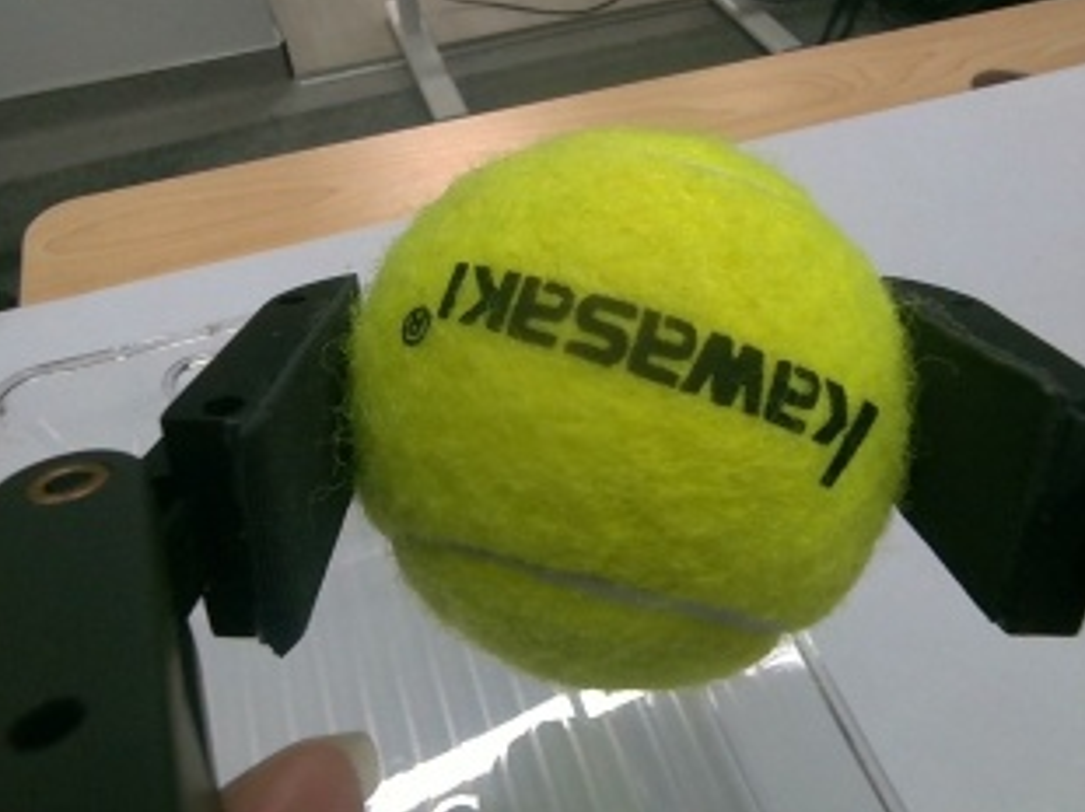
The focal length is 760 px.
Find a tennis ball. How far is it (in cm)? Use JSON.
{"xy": [631, 372], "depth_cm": 7.7}
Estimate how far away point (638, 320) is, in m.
0.077
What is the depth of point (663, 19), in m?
1.837
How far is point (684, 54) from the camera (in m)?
1.740
